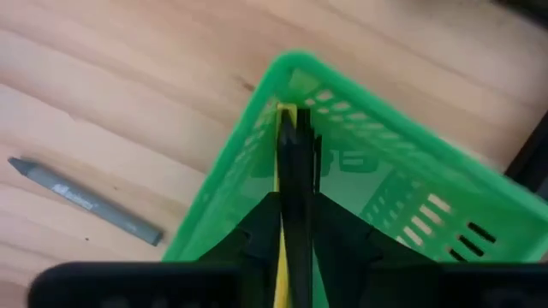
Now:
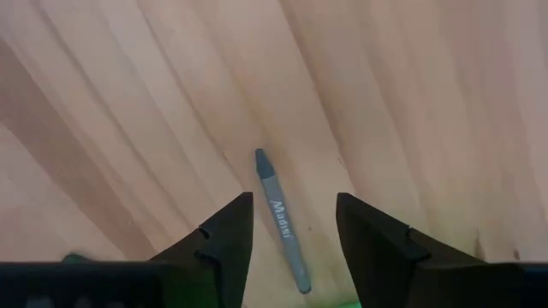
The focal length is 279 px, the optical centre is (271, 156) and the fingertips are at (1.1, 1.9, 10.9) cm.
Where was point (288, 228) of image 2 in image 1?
[85, 200]
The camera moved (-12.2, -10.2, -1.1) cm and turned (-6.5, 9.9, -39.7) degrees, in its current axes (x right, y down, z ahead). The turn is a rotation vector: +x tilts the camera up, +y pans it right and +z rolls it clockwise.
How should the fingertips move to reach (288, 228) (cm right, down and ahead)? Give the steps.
Match in image 1: (85, 200)
Lens distortion: small
With the camera's turn undone = (85, 200) rotated by (6.5, -9.9, 39.7) degrees = (35, 7)
Shift in x = 35 - 288 = -253 px
Pixels from centre = 35 - 271 = -236 px
Depth = (focal length * move right - pixels from centre * move ahead) / shift = (279 * (-12.2) - (-236) * (-1.1)) / (-253) = (-3403.8 - 259.6) / (-253) = -3663.4 / (-253) = 14.5 cm
Right of the camera = (x - centre x) * depth / focal length = (288 - 271) * 14.5 / 279 = 0.9 cm
Down from the camera = (y - centre y) * depth / focal length = (228 - 156) * 14.5 / 279 = 3.7 cm
Offset = (right, down, depth) - fingertips = (0.9, 3.7, 14.5) - (1.1, 1.9, 10.9) = (-0.2, 1.8, 3.6) cm
Between the fingers? no
